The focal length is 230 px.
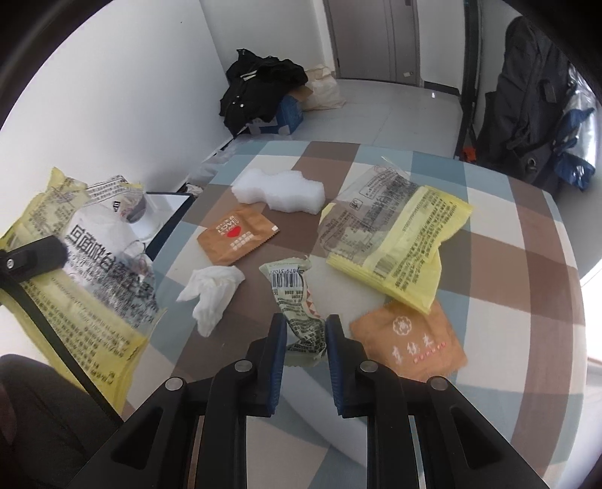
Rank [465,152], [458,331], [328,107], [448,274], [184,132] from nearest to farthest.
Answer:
1. [458,331]
2. [448,274]
3. [465,152]
4. [184,132]
5. [328,107]

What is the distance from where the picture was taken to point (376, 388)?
65mm

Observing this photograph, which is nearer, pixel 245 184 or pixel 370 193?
pixel 370 193

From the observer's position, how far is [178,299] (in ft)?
0.532

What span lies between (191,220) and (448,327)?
26.2 centimetres

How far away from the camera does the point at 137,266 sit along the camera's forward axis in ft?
0.376

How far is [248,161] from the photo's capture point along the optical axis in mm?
275

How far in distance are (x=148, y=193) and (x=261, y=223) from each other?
2.874ft

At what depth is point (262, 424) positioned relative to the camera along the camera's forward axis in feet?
0.395

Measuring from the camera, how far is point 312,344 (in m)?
0.113

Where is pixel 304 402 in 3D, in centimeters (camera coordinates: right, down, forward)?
(-0.2, 8.8, 12.5)

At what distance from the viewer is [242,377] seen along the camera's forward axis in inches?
2.74

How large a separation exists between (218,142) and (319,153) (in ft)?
3.468

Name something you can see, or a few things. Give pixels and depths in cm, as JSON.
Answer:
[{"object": "white foam block", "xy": [280, 190], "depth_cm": 20.1}, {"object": "crumpled green-and-white wrapper", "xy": [297, 297], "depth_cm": 12.9}, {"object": "brown sachet", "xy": [237, 241], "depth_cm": 19.7}, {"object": "orange sachet", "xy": [410, 346], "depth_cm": 12.8}, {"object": "white tissue", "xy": [213, 292], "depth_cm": 14.8}]

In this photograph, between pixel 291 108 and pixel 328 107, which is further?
pixel 328 107

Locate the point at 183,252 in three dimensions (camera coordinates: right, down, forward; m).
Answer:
(-0.123, -0.009, 0.208)

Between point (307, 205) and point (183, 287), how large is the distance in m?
0.133

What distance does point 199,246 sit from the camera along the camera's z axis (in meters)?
0.209
